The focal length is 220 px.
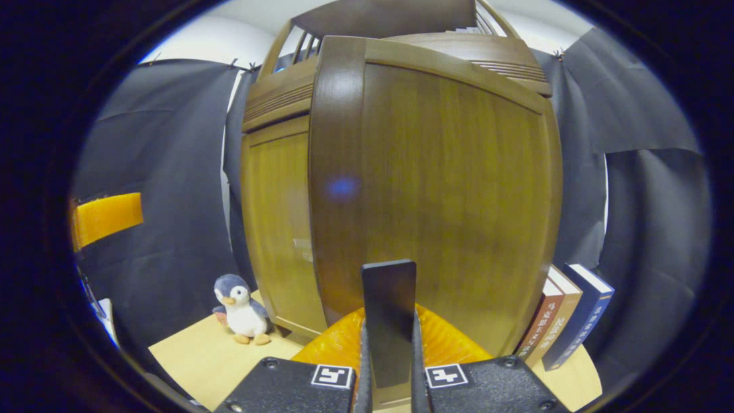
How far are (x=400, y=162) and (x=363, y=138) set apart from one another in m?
0.032

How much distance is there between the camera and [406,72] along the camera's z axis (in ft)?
0.441

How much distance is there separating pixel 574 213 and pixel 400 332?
1.030 meters

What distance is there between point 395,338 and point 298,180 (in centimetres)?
29.8

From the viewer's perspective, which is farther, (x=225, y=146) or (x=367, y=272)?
(x=225, y=146)

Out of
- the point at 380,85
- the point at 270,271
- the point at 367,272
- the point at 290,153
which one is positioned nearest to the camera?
the point at 367,272

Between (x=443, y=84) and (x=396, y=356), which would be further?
(x=443, y=84)

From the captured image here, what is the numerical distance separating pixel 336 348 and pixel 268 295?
1.483ft

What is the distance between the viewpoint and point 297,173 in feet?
1.108

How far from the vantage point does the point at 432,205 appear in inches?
5.97

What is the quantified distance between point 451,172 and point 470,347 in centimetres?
13.4

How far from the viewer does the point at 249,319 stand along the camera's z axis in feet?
1.481

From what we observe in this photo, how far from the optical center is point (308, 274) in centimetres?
36.4

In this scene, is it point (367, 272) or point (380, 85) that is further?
point (380, 85)

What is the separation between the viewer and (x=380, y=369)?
10.8 centimetres

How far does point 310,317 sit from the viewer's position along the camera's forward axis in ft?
1.292

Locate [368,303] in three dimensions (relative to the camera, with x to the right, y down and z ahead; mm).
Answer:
(0, 60, 107)

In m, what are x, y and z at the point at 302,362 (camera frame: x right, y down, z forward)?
(-0.029, 0.071, 0.064)

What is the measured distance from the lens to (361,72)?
130 mm

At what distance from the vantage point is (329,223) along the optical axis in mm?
141

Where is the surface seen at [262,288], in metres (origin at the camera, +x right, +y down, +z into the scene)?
(-0.257, 0.214, 0.439)

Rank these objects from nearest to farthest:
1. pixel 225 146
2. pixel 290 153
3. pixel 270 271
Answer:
pixel 290 153
pixel 270 271
pixel 225 146

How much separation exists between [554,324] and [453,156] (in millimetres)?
395
